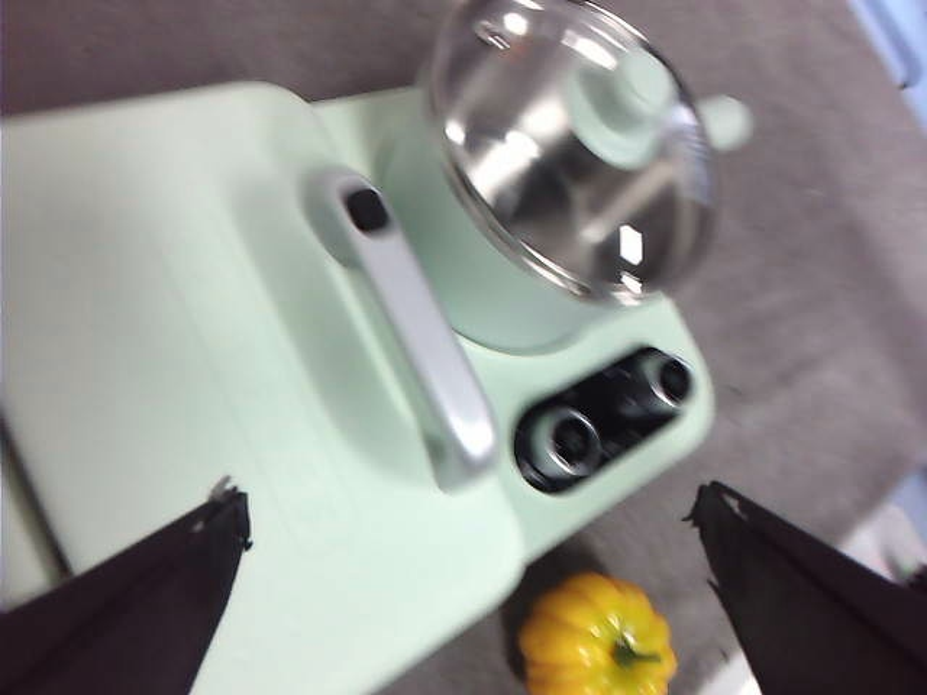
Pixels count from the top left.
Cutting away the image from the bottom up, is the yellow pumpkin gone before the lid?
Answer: yes
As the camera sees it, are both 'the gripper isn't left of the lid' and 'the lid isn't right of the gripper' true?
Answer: no
